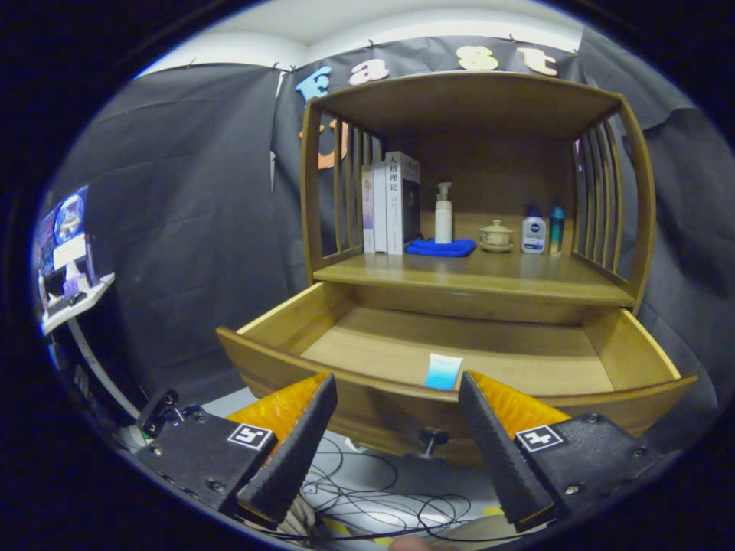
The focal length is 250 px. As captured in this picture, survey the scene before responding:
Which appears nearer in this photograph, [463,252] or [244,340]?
[244,340]

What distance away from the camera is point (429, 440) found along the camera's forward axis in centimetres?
13.6

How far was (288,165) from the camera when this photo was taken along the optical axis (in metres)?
1.030

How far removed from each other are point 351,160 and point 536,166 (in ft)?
1.523

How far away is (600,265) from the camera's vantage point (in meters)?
0.311

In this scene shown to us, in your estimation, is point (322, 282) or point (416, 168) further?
point (416, 168)

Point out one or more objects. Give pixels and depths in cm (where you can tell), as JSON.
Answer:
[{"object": "white pump bottle", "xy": [443, 214], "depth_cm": 57.5}, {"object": "small lidded cup", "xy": [496, 235], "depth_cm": 50.6}, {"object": "dark drawer knob", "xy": [432, 438], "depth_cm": 13.6}, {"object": "screen", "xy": [68, 252]}, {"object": "blue cloth", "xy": [441, 247], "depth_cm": 51.2}, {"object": "countertop stand books", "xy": [390, 203], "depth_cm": 51.7}]

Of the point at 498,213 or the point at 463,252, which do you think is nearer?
the point at 463,252

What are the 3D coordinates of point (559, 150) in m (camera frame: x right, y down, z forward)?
(0.479, -0.388, 0.408)

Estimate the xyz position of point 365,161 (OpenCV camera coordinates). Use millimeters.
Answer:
(-14, -323, 553)

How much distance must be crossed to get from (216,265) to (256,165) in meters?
0.564

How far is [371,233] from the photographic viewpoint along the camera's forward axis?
22.15 inches

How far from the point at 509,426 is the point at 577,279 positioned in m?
0.357

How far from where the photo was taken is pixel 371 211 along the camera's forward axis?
54.5cm

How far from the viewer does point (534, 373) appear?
0.256m

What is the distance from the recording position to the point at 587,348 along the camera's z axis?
26.9 cm

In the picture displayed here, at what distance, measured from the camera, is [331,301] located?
45.0 centimetres

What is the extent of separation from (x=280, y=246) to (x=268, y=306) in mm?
354
